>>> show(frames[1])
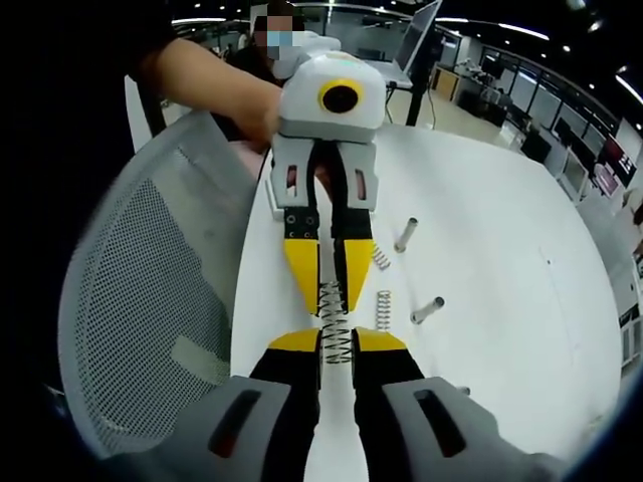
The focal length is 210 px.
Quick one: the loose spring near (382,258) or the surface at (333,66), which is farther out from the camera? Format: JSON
{"result": "loose spring near (382,258)"}
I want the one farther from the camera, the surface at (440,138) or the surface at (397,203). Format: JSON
{"result": "surface at (440,138)"}
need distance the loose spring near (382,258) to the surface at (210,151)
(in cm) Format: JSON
{"result_cm": 28.7}
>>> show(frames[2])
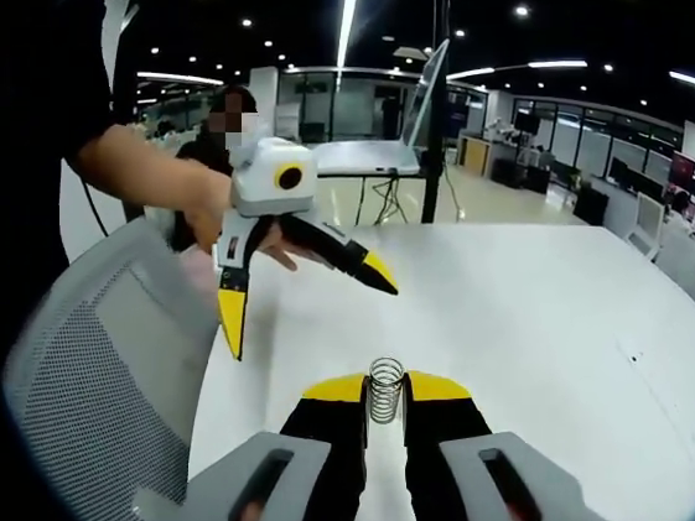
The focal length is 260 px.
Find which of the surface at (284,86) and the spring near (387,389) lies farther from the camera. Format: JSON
{"result": "surface at (284,86)"}
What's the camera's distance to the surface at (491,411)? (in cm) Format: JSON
{"result_cm": 20.2}
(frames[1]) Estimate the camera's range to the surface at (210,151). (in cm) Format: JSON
{"result_cm": 25.8}
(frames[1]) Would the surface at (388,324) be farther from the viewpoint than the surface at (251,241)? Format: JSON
{"result": false}
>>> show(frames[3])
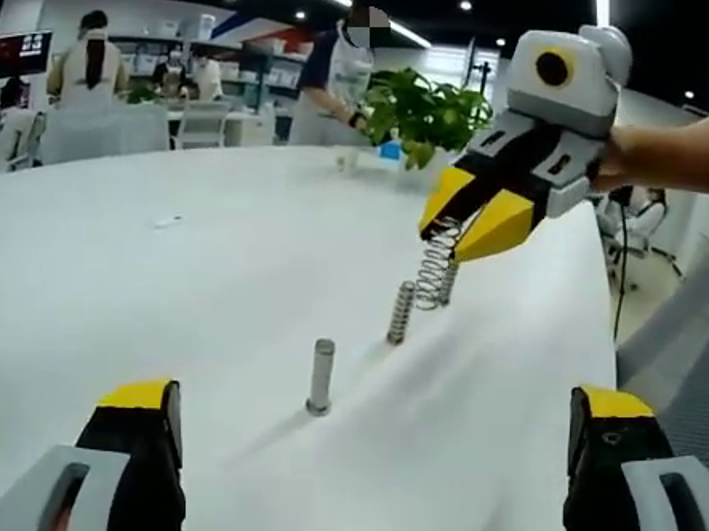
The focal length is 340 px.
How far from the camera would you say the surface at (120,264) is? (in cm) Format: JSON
{"result_cm": 31.9}
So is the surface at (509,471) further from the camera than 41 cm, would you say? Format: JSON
{"result": false}
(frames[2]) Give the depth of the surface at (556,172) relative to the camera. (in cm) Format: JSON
{"result_cm": 368.9}
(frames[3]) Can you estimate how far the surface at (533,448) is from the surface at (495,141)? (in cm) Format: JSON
{"result_cm": 21.5}
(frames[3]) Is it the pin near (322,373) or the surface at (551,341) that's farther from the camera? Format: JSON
{"result": "surface at (551,341)"}
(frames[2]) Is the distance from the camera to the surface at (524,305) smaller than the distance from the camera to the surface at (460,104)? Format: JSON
{"result": true}
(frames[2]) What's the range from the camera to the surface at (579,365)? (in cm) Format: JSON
{"result_cm": 22.2}
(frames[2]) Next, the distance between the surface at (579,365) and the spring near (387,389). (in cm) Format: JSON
{"result_cm": 31.0}
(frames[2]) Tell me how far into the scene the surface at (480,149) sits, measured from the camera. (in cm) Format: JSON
{"result_cm": 406.2}
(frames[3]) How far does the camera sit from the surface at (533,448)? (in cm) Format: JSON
{"result_cm": 18.9}
